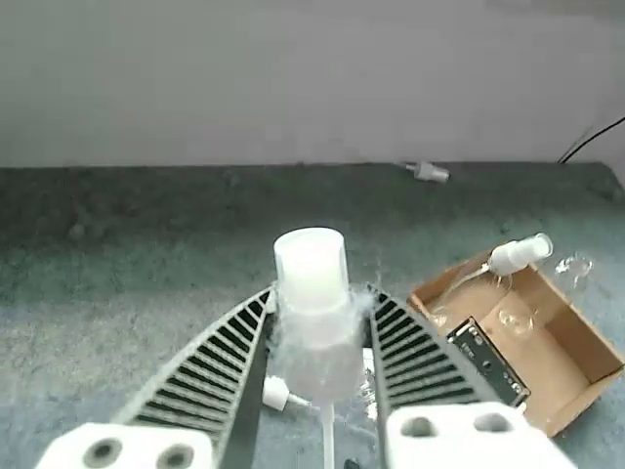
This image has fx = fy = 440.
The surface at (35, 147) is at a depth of 43 centimeters.
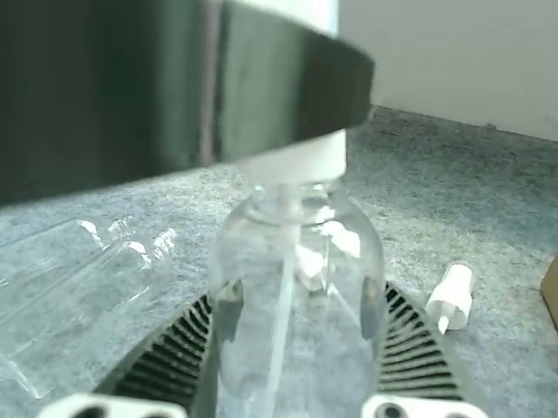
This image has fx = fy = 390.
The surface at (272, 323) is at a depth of 9 centimeters.
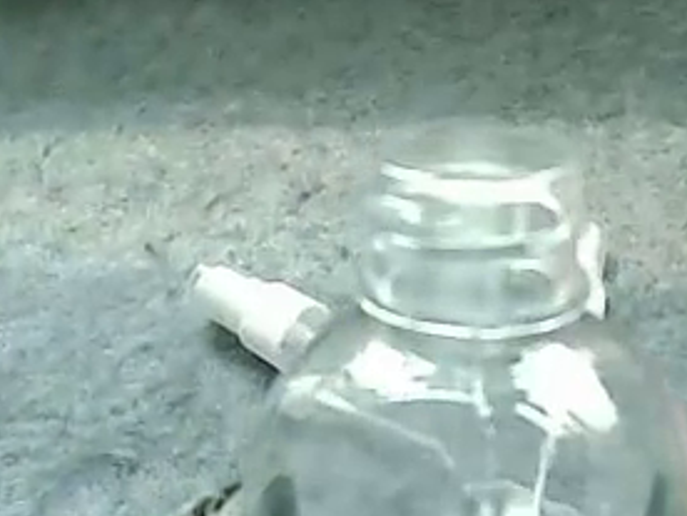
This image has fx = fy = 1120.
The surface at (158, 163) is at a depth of 40 centimeters.
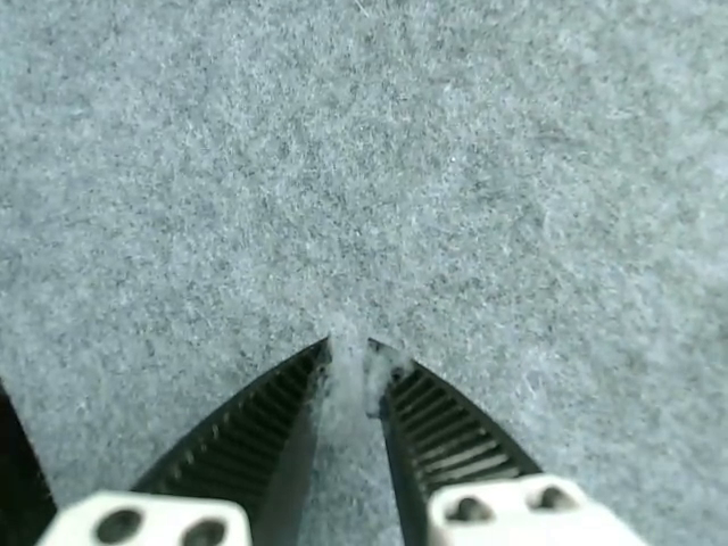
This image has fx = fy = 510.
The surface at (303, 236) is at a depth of 13 centimeters.
